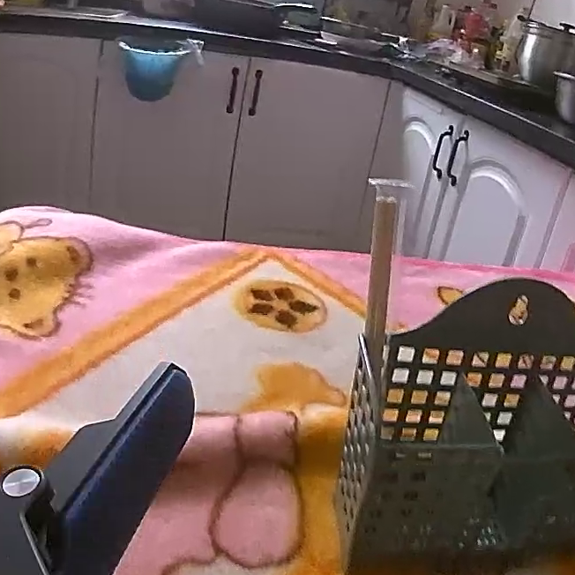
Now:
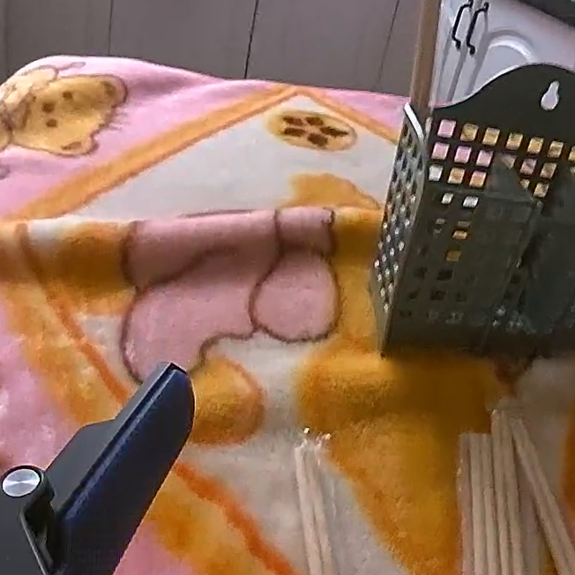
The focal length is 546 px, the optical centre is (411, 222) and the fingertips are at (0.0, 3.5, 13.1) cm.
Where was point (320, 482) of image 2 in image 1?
out of view
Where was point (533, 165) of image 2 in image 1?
[502, 379]
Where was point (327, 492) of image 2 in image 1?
out of view
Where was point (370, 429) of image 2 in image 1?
out of view
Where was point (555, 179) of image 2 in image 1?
[524, 392]
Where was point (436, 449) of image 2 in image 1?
out of view
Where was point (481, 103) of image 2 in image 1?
[444, 326]
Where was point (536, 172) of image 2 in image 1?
[505, 385]
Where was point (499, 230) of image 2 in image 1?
[462, 471]
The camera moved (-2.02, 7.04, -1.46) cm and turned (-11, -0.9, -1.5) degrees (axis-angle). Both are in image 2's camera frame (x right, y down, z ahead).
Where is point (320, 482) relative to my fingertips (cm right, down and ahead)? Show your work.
Match in image 1: out of view, so can't triangulate
Estimated depth ≈ 22.2 cm
Right of the camera ≈ -4.1 cm
Down from the camera ≈ 11.6 cm
Offset = (right, down, depth) − fingertips = (-4.1, 11.6, 22.2) − (0.0, 3.5, 13.1) = (-4.1, 8.1, 9.1) cm
Between the fingers? no
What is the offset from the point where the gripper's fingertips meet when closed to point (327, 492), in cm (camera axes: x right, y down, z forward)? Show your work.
Match in image 1: out of view, so can't triangulate
Estimated depth ≈ 21.9 cm
Right of the camera ≈ -3.7 cm
Down from the camera ≈ 12.0 cm
Offset = (right, down, depth) − fingertips = (-3.7, 12.0, 21.9) − (0.0, 3.5, 13.1) = (-3.7, 8.5, 8.8) cm
Between the fingers? no
